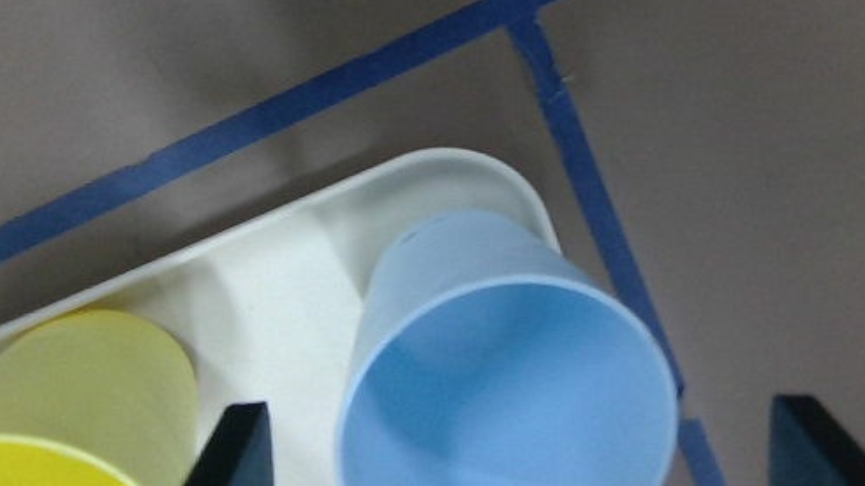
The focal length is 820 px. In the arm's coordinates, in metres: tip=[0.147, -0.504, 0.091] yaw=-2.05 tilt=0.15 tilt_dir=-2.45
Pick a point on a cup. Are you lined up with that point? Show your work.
Cup: pixel (73, 432)
Where the gripper would land: (448, 252)
Offset right in the image ≈ -0.095 m
Offset up in the image ≈ -0.013 m
Image right, in the arm's axes = (cos(yaw), sin(yaw)) = (cos(-2.05), sin(-2.05)) = (-0.461, -0.887)
Image up, in the arm's axes = (-sin(yaw), cos(yaw)) = (0.887, -0.461)
Move = offset right × image right + offset up × image up = -0.095 × (-0.461, -0.887) + (-0.013) × (0.887, -0.461) = (0.032, 0.090) m
Target = tip + move = (0.147, -0.504) + (0.032, 0.090) = (0.179, -0.414) m
Distance to move = √(0.032² + 0.090²) = 0.096 m
Lined up (within 0.02 m)? 0.096 ≥ 0.02, so no
